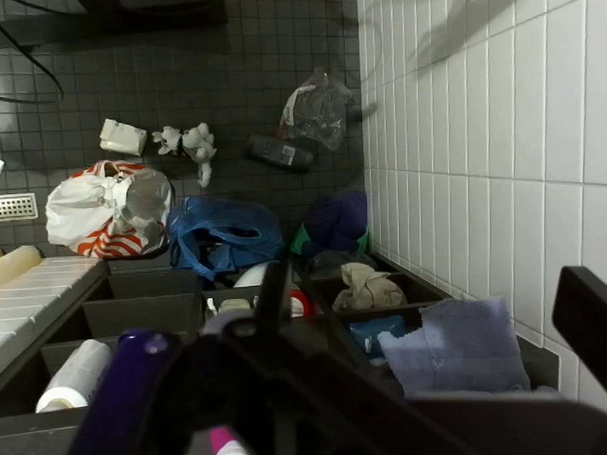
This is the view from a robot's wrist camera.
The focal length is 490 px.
How far is the blue bag located at [235, 212] located from the floor located at [197, 83]? Round it.
Answer:
0.4 metres
What's the camera depth reading for the blue bag located at [235, 212]? Round it.
Answer:
1.4 metres
please estimate depth for the floor located at [197, 83]
Round it.
Answer:
1.5 metres
Which one is more in the foreground, the surface at [200, 177] or the surface at [482, 363]?
Answer:
the surface at [482, 363]
Compared with the surface at [575, 420], is the surface at [193, 44] closer to the camera?
Answer:
no
Looking at this photo, would you say the surface at [421, 352] is nearer to the camera than the surface at [309, 140]?
Answer:
yes
Can you tell how far the surface at [122, 126] is from the camera? Round it.
Answer:
1.4 metres
